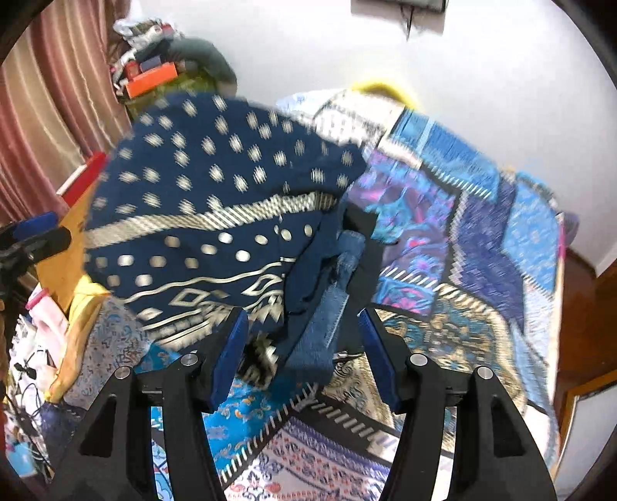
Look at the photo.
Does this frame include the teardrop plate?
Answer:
No.
how far apart pixel <381, 363> and pixel <415, 81>
Give it in inches. Leave out the unit.
Answer:
48.1
How much distance separates the camera from pixel <425, 405>? Give it in inches. Leave out the unit.
Answer:
2.0
Order pixel <402, 371> and the patchwork quilt at <481, 239> by distance to the camera: which is closest?
Answer:
pixel <402, 371>
